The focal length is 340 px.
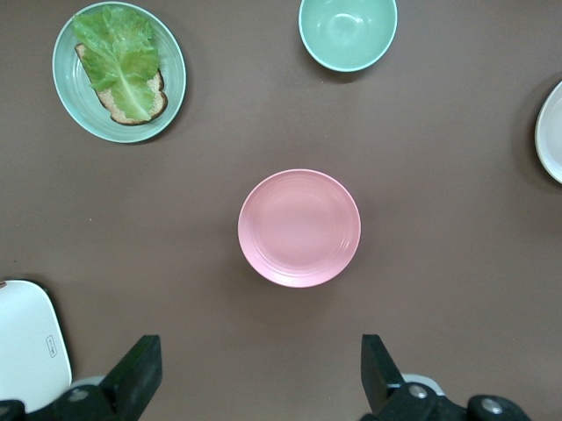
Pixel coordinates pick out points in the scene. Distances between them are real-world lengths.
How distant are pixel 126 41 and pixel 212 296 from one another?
42.0 centimetres

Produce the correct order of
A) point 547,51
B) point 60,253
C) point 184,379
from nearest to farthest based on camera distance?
point 547,51 < point 60,253 < point 184,379

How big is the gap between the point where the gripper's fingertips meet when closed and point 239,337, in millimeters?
481

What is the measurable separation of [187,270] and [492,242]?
0.522 metres

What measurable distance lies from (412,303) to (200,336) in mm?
382

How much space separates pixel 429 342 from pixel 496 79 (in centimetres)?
45.3

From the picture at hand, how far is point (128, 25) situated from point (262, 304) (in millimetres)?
483

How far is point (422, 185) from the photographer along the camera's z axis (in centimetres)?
55.4

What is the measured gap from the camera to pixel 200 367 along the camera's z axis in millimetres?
626

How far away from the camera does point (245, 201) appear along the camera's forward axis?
53.9 centimetres

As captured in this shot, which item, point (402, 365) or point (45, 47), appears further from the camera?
point (402, 365)

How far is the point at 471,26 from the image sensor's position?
505mm

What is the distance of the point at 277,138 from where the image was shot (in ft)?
1.779

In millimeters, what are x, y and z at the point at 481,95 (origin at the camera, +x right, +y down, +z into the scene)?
(307, -185, 524)

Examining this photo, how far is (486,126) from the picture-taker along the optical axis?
534 millimetres

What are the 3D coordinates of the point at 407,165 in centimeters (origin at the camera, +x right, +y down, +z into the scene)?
(20.0, -7.9, 54.8)

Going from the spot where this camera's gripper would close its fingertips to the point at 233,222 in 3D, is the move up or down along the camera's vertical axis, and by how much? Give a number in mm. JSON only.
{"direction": "up", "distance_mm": 49}

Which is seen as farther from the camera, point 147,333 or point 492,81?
point 147,333

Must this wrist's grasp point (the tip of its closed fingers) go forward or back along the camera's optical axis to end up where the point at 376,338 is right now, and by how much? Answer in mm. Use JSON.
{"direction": "back", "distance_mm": 21}

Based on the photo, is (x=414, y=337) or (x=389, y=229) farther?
(x=414, y=337)

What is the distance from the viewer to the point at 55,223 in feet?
1.884

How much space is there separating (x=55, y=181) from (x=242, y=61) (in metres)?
0.365

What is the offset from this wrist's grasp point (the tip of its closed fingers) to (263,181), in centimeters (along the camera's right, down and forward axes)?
(-2.1, -11.4, 36.8)

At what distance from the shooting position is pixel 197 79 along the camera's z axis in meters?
0.525

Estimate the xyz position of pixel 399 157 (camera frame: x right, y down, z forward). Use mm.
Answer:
(185, -92, 545)

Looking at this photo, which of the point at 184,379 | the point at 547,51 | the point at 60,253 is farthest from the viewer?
the point at 184,379

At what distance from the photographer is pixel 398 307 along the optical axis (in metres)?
0.597
